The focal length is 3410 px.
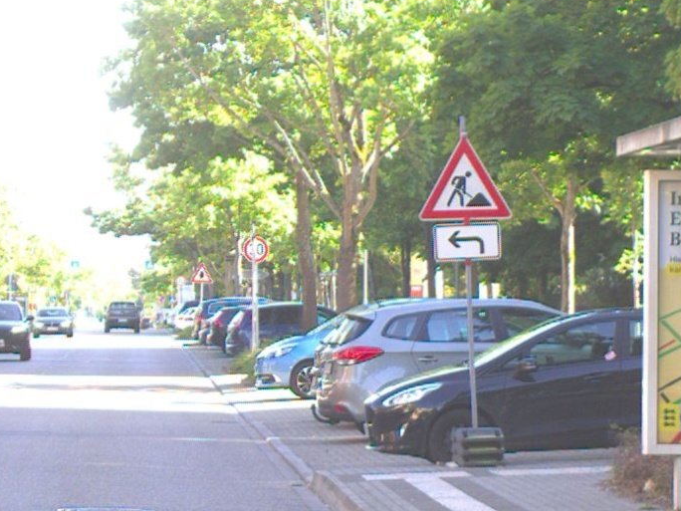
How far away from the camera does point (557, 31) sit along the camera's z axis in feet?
142

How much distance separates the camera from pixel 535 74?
141ft

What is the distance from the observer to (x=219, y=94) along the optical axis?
73.0 metres

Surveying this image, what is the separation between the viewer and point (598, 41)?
143 feet

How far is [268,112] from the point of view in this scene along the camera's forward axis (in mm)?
68519

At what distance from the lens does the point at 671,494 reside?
24728 mm

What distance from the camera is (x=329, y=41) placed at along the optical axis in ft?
234

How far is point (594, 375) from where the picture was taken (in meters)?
32.0

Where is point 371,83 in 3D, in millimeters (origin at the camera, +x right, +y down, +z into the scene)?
(633, -3443, 69135)

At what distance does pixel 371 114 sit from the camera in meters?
66.7
